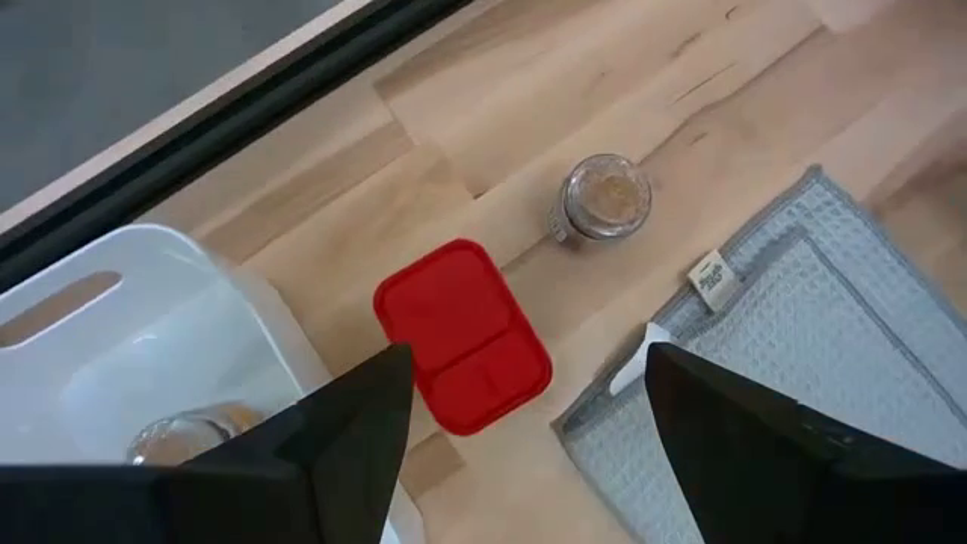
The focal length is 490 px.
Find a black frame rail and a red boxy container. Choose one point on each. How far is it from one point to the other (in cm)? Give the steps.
Black frame rail: pixel (227, 129), depth ≈ 25.1 cm
Red boxy container: pixel (460, 333), depth ≈ 18.0 cm
Offset in the image plane ≈ 15.8 cm
Depth offset = 25.1 − 18.0 = 7.1 cm
Straight-line distance = √(offset in the image plane² + depth offset²) = √(15.8² + 7.1²) = 17.3 cm
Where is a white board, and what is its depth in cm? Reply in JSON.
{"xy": [91, 327], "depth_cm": 22.1}
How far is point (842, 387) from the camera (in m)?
0.260
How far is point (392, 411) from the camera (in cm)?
8.9
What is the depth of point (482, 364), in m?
0.180
